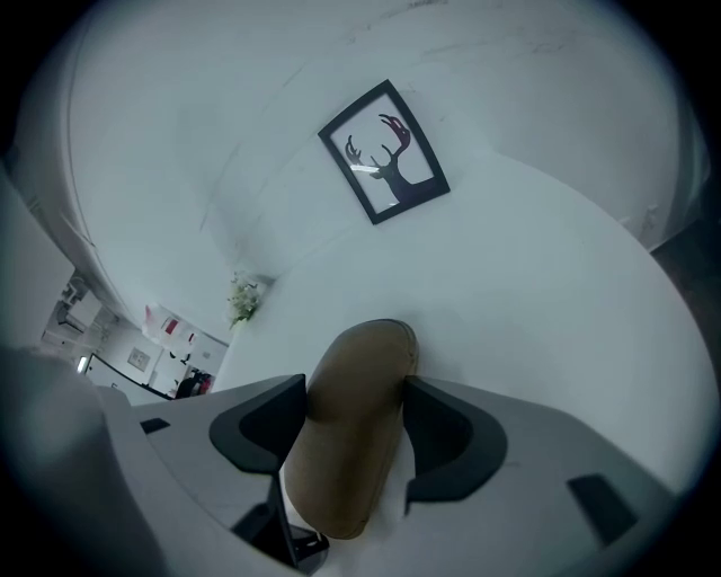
**Distance between the spot at 273,227 and the spot at 461,289 please
Report lengths in centimeters. Just the number.**
43.7

**What depth would a depth sensor at the camera report for the small plant sprig (centimeters)? Just the number.**
47.0

